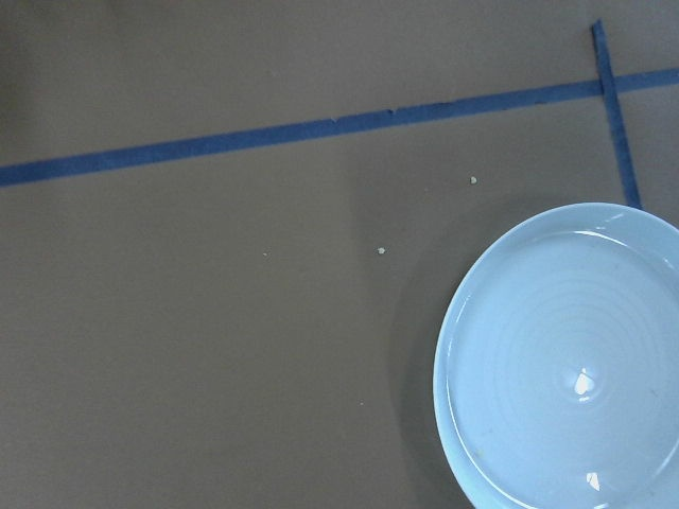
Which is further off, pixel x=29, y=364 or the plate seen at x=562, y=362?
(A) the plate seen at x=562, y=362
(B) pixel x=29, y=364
(A)

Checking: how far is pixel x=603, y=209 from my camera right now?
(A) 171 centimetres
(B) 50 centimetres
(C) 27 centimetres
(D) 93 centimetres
(C)

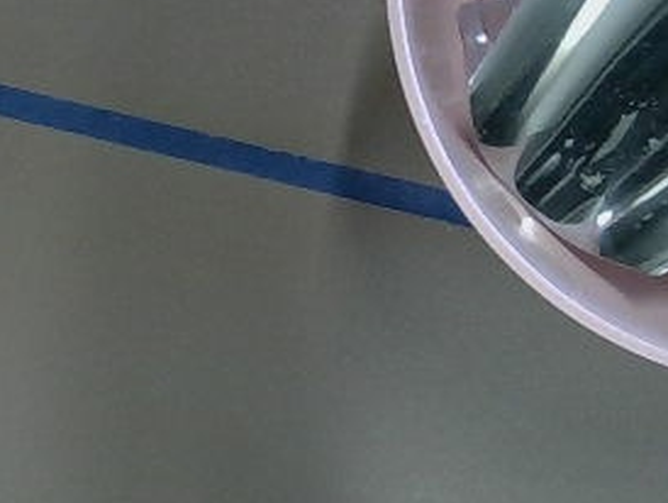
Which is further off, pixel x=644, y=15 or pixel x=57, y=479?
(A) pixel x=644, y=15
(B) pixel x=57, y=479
(B)

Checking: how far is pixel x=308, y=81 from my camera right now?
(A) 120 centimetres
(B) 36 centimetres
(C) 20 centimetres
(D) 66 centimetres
(B)

